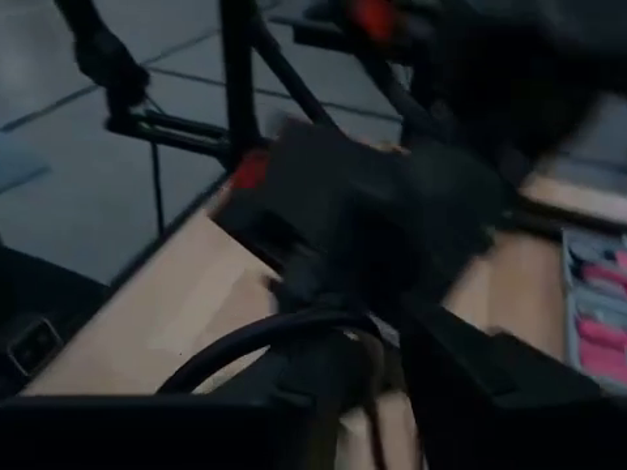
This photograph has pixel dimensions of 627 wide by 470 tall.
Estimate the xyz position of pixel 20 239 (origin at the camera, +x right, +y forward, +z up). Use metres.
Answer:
(-1.099, 1.627, -0.017)

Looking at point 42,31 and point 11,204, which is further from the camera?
point 42,31

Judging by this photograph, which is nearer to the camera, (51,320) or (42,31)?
(51,320)

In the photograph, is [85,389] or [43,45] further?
[43,45]

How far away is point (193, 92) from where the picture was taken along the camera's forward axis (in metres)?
2.714

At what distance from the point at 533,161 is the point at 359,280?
9.2 centimetres

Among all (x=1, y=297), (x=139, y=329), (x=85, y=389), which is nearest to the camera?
(x=85, y=389)

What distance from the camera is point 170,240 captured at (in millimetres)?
571

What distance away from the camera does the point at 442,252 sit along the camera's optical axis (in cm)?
15.7

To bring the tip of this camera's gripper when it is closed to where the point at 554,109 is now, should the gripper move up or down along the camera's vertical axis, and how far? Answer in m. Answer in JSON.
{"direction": "up", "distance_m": 0.067}

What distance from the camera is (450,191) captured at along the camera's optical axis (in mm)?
147

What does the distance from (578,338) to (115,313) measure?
508 millimetres

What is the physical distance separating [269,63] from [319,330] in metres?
0.589

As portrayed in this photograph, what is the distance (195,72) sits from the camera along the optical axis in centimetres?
294.3

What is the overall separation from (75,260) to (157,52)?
204.9 centimetres

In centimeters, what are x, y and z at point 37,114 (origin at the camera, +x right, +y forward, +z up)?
(-153.5, 241.1, 67.2)

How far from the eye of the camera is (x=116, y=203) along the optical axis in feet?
5.983

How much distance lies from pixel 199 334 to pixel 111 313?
10.3 centimetres

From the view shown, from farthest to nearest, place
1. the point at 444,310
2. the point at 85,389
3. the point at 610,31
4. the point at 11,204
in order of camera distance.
the point at 11,204 > the point at 85,389 > the point at 610,31 > the point at 444,310

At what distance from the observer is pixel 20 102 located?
2.495m

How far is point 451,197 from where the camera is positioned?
0.151 metres

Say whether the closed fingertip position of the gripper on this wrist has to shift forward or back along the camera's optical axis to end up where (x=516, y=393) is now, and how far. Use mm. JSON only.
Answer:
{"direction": "back", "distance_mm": 51}

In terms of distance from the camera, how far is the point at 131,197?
6.104ft

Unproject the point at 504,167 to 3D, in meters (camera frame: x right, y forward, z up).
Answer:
(0.080, 0.173, 0.028)

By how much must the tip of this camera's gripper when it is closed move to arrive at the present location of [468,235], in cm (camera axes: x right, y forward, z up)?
(4.6, 5.7, 1.9)

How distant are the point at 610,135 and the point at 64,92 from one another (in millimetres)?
3399

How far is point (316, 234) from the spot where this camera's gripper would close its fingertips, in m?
0.029
